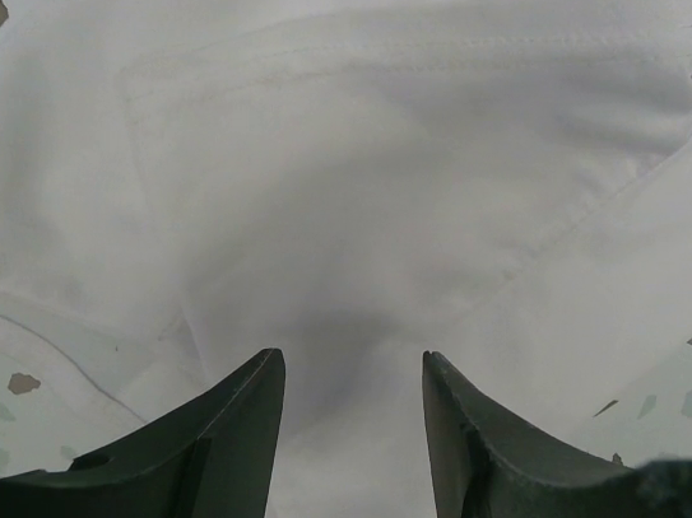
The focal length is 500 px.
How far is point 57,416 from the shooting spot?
19.1 centimetres

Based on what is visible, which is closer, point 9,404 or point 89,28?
point 89,28

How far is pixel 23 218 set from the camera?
0.175 meters

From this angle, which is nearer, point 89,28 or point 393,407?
point 89,28

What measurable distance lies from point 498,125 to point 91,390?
0.178m

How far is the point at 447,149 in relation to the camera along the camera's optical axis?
6.85 inches

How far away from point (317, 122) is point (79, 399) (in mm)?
135

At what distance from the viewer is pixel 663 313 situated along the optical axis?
190mm

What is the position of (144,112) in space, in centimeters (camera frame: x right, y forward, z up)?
(-6.6, 16.9, 4.8)

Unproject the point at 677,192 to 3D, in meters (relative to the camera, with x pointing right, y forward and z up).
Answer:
(0.125, 0.180, 0.025)

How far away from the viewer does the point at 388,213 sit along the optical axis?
0.584 ft

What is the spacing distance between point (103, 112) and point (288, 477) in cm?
15.1

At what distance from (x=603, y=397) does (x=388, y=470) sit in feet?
0.309

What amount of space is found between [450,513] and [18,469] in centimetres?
18.1

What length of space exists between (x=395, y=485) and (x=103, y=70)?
18.7 centimetres

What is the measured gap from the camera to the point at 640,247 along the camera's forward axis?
0.184 m

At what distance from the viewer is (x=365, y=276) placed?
0.183m

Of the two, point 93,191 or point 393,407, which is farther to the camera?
point 393,407

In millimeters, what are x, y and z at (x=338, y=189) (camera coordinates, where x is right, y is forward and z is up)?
(-2, 176, 24)

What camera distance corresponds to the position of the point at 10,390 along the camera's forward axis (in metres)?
0.188

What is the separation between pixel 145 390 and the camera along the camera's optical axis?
18.9cm
